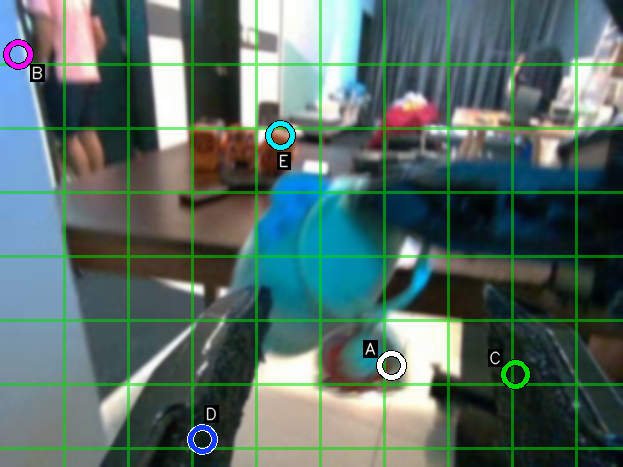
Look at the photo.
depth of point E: 754 mm.
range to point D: 70 mm.
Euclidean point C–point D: 66 mm.
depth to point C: 86 mm.
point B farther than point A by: 161 mm.
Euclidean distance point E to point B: 481 mm.
